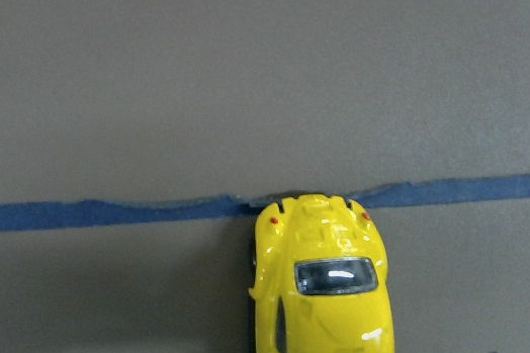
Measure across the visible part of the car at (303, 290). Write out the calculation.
True size ≈ 4.5 cm
Edge pixels: (249, 290), (386, 290)
Apparent size = 386 − 249 = 137 px
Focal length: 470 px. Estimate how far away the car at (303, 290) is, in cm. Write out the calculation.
Depth = focal length × true size ÷ apparent size = 470 × 4.5 ÷ 137 = 15.4 cm
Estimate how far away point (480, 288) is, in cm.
19.2
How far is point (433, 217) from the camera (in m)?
0.18
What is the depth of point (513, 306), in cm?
19.5
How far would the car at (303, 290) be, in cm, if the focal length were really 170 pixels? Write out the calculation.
Depth = focal length × true size ÷ apparent size = 170 × 4.5 ÷ 137 = 5.6 cm
